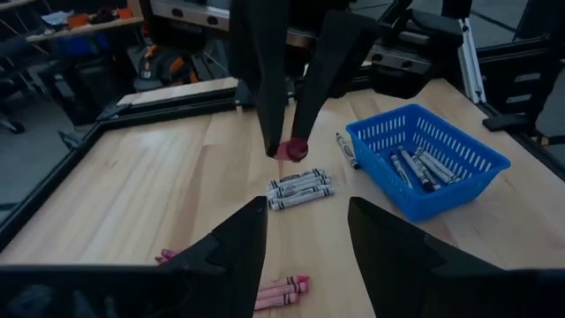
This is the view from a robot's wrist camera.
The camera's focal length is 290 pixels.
the magenta crayon @ x=285, y=299 left-right offset from the gripper axis	0.9 cm left
the magenta crayon @ x=285, y=299 forward separation from the jaw tips along the gripper's axis	11.2 cm
the magenta crayon @ x=285, y=299 vertical offset from gripper line, tool frame	15.9 cm down
